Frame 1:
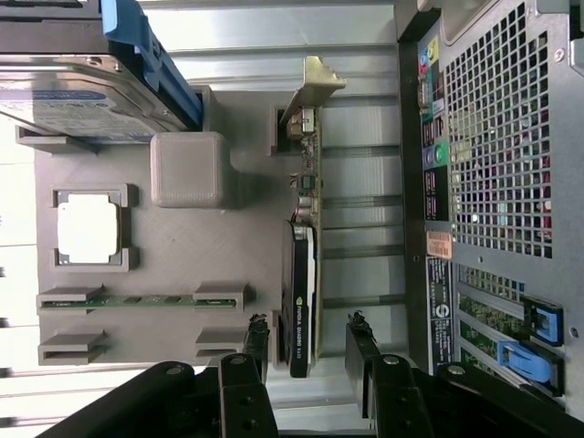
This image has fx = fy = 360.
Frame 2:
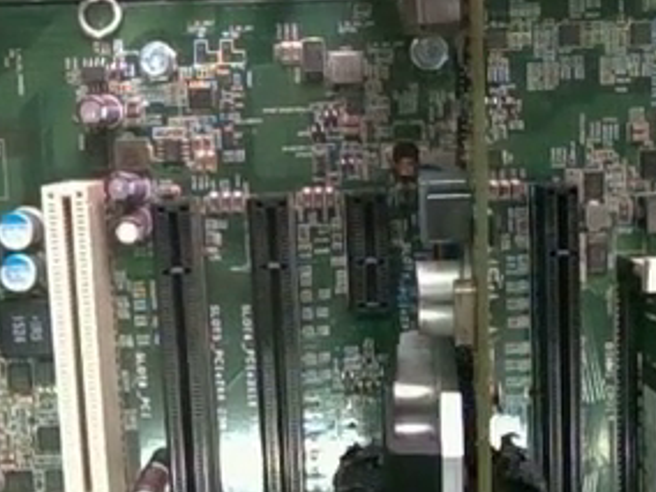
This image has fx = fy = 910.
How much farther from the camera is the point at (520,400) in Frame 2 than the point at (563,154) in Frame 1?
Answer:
6.8 centimeters
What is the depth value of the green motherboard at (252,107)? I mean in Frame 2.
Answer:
19.8 centimeters
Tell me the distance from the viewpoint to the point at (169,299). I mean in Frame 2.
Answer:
20.1 centimeters
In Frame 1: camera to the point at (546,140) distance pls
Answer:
14.5 centimeters
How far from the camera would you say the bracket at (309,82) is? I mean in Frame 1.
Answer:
15.6 centimeters
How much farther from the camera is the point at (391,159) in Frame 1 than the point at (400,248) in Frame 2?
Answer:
8.5 centimeters
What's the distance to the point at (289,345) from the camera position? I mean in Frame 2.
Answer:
20.4 centimeters
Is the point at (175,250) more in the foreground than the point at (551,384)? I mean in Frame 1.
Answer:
no
